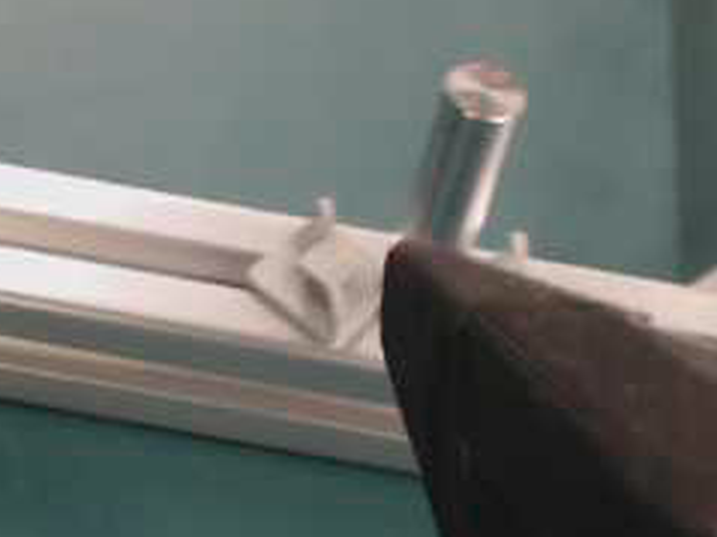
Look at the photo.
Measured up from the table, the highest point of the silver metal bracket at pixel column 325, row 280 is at 3.2 centimetres.
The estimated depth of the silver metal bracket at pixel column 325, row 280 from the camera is 32.2 centimetres.
